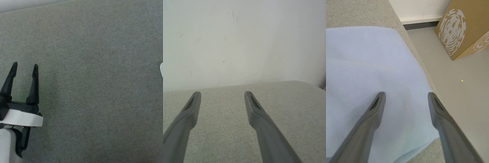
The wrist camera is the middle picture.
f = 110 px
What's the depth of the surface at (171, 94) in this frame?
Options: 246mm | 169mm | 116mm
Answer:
246mm
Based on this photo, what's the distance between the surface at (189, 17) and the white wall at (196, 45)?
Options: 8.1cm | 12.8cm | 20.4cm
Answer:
8.1cm
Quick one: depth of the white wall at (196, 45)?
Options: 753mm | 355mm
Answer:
355mm
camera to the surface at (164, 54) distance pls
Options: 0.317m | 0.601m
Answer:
0.317m
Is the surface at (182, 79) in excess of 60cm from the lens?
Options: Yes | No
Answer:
No
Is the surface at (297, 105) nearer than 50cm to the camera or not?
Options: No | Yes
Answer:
Yes
